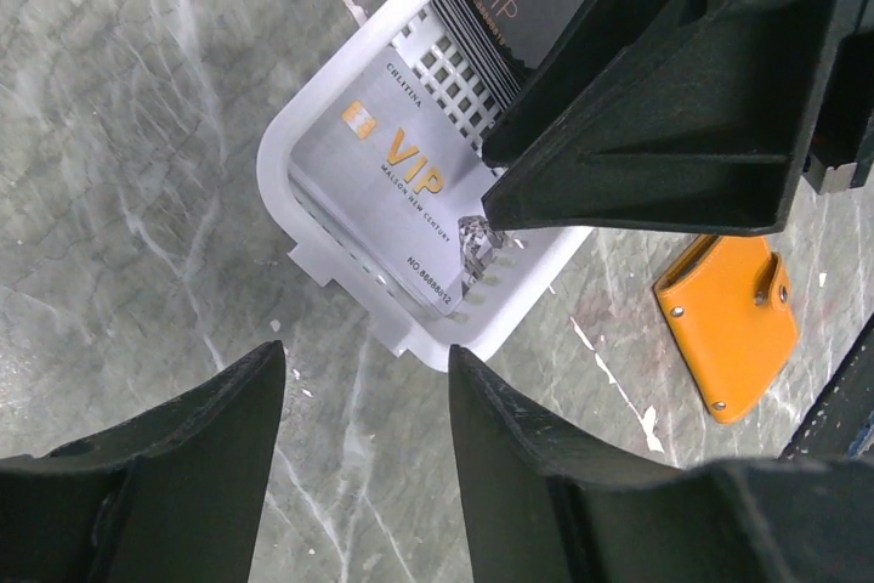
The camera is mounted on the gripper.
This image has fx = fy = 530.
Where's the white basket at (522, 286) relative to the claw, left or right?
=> My answer: right.
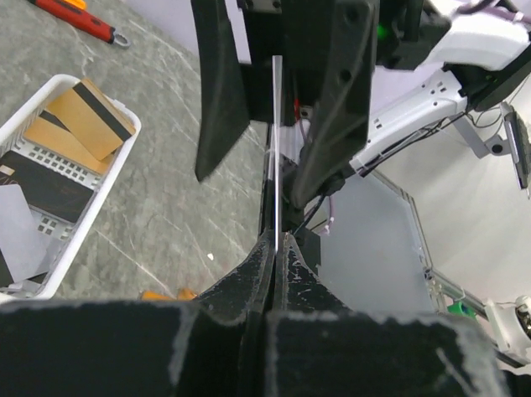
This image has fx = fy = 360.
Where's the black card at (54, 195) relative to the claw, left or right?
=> My answer: left.
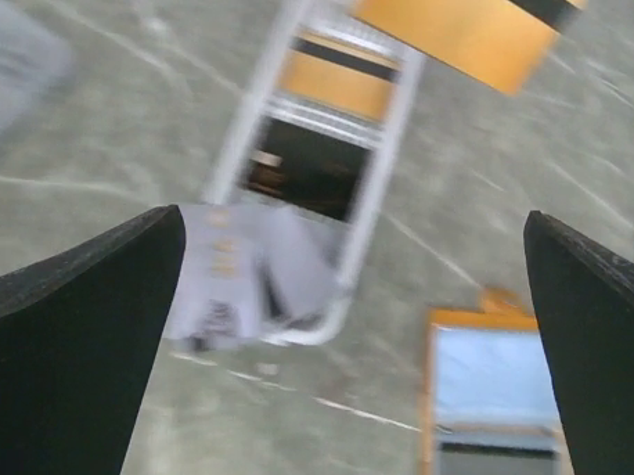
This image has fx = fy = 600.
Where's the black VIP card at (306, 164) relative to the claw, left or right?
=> My answer: left.
